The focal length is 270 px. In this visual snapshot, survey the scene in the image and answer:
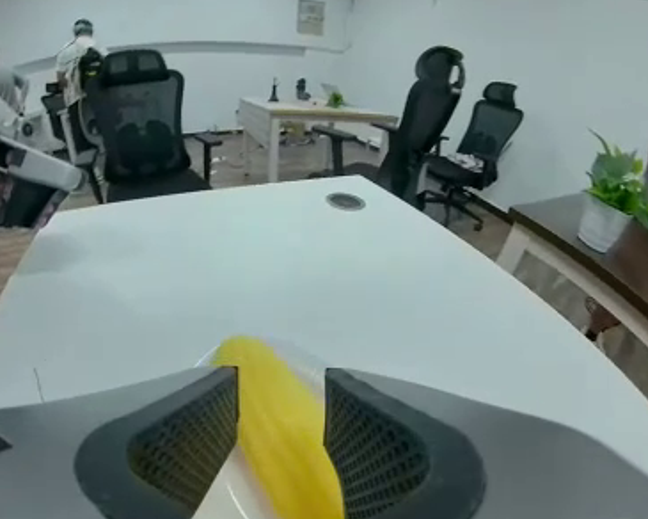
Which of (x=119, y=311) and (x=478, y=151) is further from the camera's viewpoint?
(x=478, y=151)

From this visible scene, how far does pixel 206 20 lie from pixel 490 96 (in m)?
3.648

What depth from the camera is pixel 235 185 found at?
2.382 m

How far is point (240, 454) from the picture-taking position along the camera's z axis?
13.9 cm

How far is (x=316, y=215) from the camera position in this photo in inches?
15.96

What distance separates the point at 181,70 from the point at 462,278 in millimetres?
4327

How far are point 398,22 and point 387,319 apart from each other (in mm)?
4050

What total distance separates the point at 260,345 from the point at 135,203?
14.54 inches

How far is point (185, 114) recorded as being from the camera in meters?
3.324

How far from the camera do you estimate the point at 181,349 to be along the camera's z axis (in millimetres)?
195

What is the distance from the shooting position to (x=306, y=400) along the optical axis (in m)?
0.138

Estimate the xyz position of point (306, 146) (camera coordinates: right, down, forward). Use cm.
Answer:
(-22.4, -161.9, 367.1)

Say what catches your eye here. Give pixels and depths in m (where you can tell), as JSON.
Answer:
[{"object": "cob", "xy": [283, 461], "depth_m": 0.115}, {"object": "potted plant", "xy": [618, 176]}]

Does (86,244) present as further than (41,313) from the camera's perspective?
Yes

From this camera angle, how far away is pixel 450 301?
0.290m

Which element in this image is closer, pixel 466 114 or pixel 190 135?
pixel 466 114

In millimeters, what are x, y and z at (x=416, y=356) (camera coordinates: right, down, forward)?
(81, 83, 229)

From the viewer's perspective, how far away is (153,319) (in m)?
0.210
